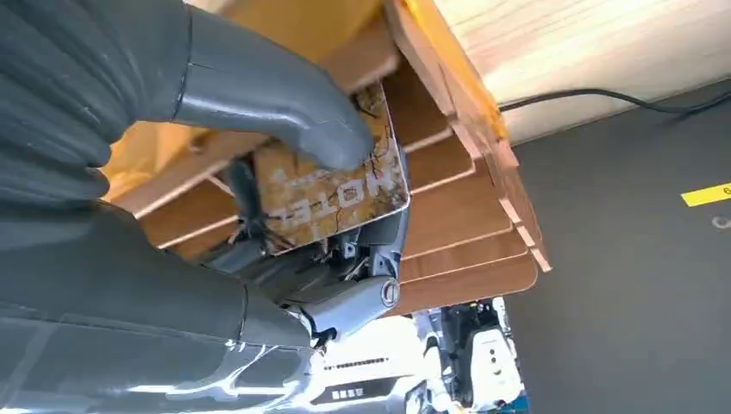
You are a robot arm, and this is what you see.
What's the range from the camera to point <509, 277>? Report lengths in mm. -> 240 mm
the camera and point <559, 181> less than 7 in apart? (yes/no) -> no
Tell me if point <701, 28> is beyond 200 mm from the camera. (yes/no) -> yes
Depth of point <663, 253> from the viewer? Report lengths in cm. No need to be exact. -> 25 cm
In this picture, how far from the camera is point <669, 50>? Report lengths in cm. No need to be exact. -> 26 cm
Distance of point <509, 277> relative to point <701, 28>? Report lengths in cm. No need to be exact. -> 21 cm
